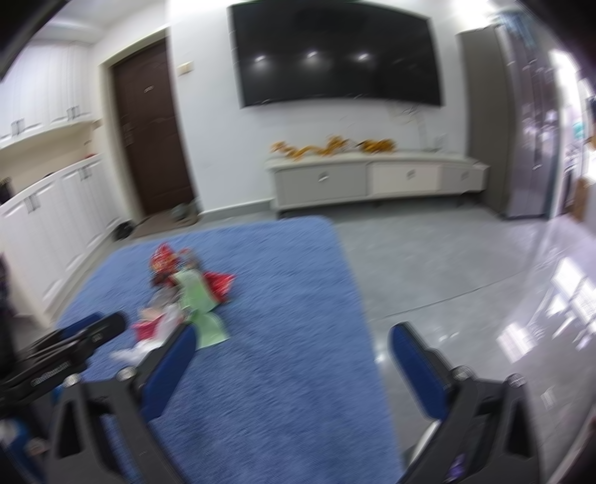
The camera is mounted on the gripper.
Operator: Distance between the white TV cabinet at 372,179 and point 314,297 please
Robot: That's roughly 135 centimeters.
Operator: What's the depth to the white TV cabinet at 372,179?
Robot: Depth: 140 centimeters.
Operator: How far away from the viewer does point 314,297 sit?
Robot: Depth: 28 centimeters.
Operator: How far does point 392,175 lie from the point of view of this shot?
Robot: It's roughly 139 centimeters from the lens.
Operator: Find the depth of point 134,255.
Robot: Close to 45 centimeters.
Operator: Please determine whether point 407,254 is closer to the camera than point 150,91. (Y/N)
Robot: Y
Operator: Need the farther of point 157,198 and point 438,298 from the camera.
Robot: That would be point 157,198.
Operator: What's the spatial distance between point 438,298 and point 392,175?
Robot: Around 93 centimeters, point to point.
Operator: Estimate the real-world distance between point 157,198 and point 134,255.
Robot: About 210 centimeters, straight-line.
